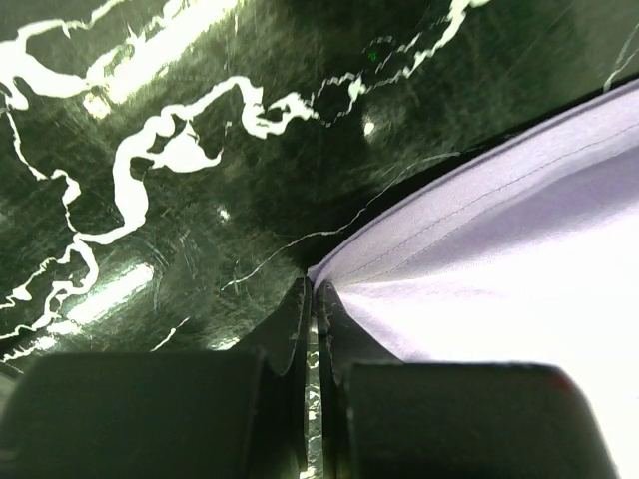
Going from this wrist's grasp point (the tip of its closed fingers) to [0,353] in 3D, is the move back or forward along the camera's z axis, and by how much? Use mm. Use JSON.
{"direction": "forward", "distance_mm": 29}

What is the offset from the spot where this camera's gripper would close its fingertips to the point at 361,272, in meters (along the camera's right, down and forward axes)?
(0.018, -0.008, 0.005)

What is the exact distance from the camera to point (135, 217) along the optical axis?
142 mm

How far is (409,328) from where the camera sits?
6.85 inches

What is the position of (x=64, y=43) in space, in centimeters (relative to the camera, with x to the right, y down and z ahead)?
(-7.4, -5.8, 11.1)

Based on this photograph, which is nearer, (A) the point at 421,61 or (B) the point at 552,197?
(A) the point at 421,61

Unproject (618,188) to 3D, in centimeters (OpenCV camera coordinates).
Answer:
(10.8, -2.0, 14.0)

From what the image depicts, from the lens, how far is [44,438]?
0.098 ft

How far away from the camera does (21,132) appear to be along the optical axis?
0.12m

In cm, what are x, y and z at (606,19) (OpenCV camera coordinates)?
(8.4, -6.6, 11.3)

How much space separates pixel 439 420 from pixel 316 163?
0.11 m

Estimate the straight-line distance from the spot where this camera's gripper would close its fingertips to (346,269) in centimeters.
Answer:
1.6

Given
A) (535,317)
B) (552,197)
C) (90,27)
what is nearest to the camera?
(90,27)

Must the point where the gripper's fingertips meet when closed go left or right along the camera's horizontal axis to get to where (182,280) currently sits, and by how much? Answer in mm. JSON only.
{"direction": "left", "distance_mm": 55}

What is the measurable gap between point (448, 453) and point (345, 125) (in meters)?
0.11

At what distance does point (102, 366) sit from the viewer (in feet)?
0.11

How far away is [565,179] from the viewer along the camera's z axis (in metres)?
0.14

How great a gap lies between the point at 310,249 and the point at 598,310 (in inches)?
5.30

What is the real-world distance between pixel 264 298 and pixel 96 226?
7.0cm

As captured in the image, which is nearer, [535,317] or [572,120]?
[572,120]

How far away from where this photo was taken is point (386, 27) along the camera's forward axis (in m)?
0.11

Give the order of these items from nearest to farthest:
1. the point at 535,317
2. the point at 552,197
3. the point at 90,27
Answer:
the point at 90,27, the point at 552,197, the point at 535,317

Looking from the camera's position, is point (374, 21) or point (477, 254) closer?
point (374, 21)

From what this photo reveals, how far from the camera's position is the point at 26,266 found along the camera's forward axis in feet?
0.50

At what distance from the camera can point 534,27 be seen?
0.372 feet

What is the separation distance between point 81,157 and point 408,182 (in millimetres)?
112

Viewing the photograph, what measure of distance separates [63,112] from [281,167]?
0.231 ft
